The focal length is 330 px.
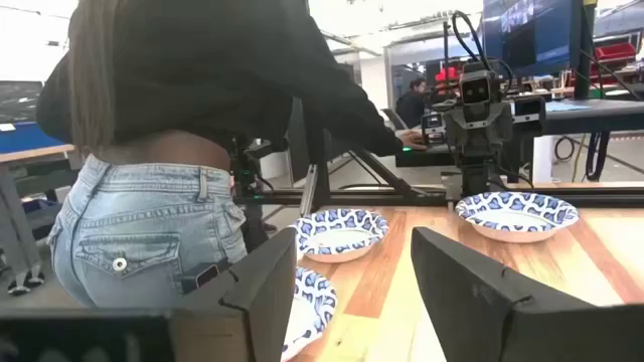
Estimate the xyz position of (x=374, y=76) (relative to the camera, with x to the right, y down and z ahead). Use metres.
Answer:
(0.814, -1.671, 5.145)

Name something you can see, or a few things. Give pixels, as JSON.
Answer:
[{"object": "person", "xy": [191, 141]}]

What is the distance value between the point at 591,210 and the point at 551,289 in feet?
2.352

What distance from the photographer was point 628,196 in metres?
0.628

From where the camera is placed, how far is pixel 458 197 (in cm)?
71.6

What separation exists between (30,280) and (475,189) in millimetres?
3161

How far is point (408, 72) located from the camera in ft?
16.700

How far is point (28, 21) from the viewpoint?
3.570m

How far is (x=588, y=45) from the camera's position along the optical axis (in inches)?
48.67

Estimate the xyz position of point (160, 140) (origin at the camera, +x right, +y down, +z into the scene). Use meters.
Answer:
(-0.181, -0.048, 0.363)

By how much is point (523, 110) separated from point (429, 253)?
0.518 meters

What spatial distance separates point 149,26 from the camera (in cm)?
33.4

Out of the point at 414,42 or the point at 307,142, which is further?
the point at 414,42

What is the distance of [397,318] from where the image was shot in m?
0.389

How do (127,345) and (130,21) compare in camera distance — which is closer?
(127,345)

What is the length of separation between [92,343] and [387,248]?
1.818ft

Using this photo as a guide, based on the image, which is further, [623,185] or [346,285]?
[623,185]

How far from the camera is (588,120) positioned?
90.5 centimetres
